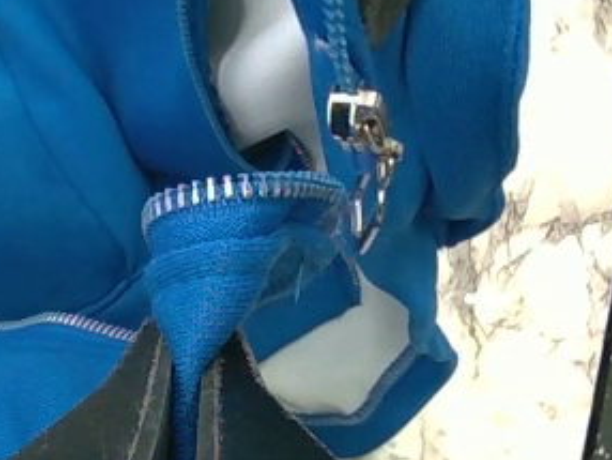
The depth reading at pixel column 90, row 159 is 36.2 cm.
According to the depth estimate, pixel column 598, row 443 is 44.1 cm from the camera.
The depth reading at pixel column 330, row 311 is 41.6 cm.
